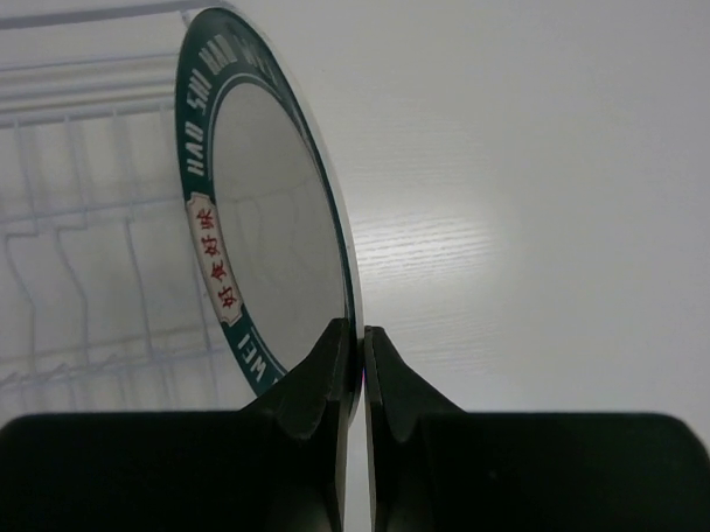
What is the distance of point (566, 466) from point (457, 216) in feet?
1.113

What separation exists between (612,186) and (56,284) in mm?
435

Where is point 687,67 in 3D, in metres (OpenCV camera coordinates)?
(0.282, -0.169, 0.382)

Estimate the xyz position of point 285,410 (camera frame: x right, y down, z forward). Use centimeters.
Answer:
(-1.2, 2.5, 7.9)

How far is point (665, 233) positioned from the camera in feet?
1.275

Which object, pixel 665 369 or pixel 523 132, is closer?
pixel 523 132

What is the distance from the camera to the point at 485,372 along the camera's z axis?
1.219 feet

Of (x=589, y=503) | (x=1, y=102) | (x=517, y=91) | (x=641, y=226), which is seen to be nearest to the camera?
(x=589, y=503)

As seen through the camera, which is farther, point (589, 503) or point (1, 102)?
point (1, 102)

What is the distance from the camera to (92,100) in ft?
1.037

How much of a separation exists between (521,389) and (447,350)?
0.074 meters

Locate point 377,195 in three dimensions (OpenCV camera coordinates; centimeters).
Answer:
(1.7, -5.4, 35.0)

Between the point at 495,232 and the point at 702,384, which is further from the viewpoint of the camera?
the point at 702,384

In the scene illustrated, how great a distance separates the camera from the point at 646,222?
38.5 centimetres

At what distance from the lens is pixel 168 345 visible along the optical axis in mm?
334

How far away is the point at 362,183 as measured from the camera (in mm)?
347

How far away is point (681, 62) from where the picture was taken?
381mm

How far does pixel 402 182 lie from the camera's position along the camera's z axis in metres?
0.352

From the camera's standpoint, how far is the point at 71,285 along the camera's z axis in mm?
322

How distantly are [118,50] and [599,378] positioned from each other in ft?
1.484

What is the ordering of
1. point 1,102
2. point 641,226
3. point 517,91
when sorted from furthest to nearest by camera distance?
point 641,226, point 517,91, point 1,102

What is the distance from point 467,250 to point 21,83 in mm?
337

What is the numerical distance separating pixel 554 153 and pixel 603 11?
0.404ft
